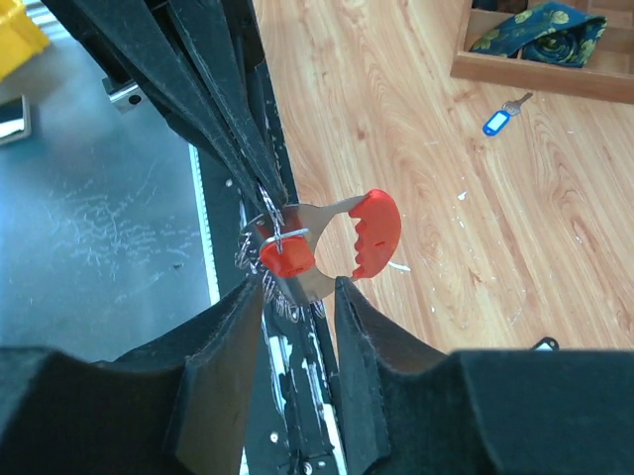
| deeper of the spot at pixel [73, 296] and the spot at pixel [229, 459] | The spot at pixel [73, 296] |
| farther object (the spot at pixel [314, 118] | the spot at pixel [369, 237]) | The spot at pixel [314, 118] |
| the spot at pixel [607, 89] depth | 54.9 cm |
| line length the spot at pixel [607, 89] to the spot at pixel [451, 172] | 25.5 cm |
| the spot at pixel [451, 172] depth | 55.5 cm |
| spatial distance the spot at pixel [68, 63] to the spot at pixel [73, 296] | 43.2 cm |
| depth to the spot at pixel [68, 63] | 68.7 cm |
